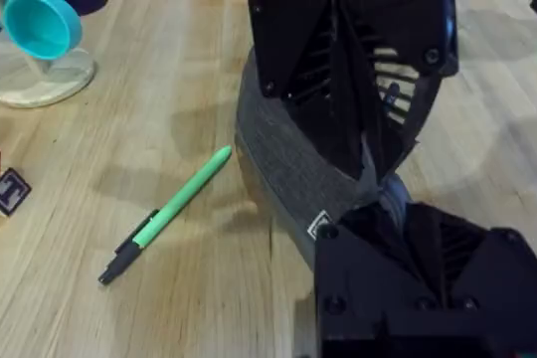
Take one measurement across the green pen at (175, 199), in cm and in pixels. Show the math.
Actual span ≈ 14.4 cm
Edges: (99, 281), (227, 145)
Span in pixels = √((227 - 99)² + (281 - 145)²) = 187 px
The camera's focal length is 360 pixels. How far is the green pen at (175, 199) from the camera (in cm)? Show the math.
Distance from the camera = focal length · actual span / span in pixels = 360 · 14.4 / 187 = 27.7 cm
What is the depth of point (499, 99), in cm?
38.4
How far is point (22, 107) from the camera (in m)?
0.358
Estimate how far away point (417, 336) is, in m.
0.102
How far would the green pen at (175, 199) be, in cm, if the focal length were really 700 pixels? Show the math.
Distance from the camera = focal length · actual span / span in pixels = 700 · 14.4 / 187 = 53.9 cm
